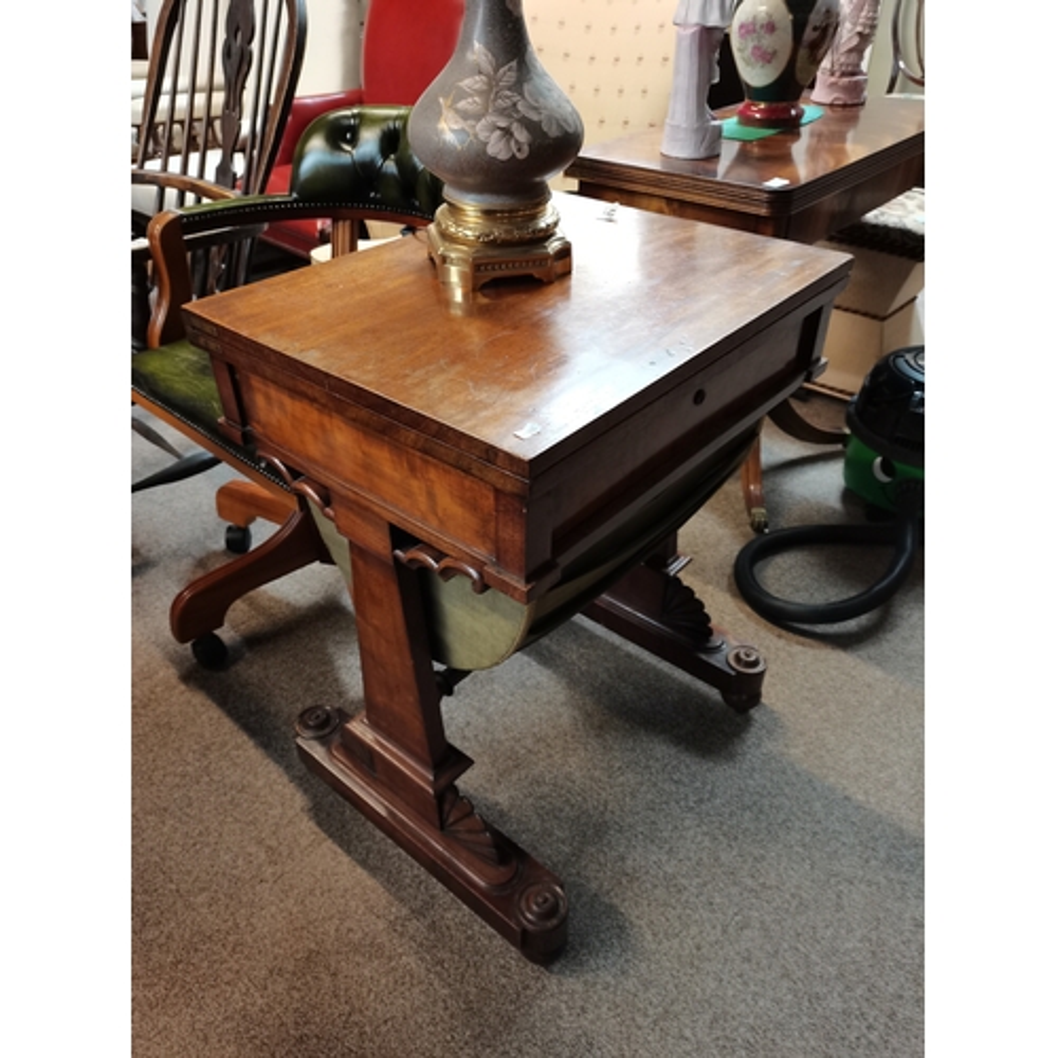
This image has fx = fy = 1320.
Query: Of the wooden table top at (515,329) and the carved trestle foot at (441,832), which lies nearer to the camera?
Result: the wooden table top
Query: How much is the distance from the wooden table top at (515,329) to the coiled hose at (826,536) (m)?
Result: 1.01 m
